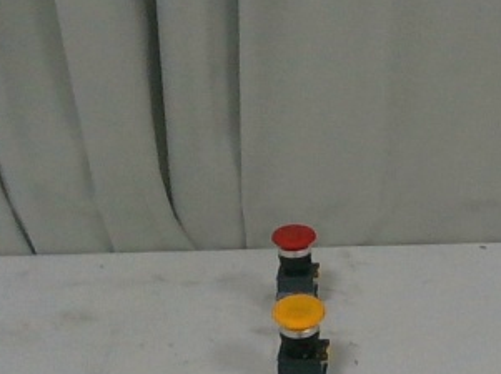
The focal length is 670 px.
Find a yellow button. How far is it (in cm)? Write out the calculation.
Location: (297, 313)
Endpoints: (273, 312), (323, 312)
Apparent span = 323 − 273 = 50 px
Physical span ≈ 3.5 cm
Depth = focal length × physical span ÷ apparent span = 670 × 3.5 ÷ 50 = 46.9 cm
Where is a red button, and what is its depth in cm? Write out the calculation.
Location: (293, 238)
Endpoints: (272, 238), (315, 238)
Apparent span = 315 − 272 = 43 px
Physical span ≈ 3.7 cm
Depth = focal length × physical span ÷ apparent span = 670 × 3.7 ÷ 43 = 57.7 cm
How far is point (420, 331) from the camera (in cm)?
57.1
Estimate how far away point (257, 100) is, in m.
0.591
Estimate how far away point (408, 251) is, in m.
0.688
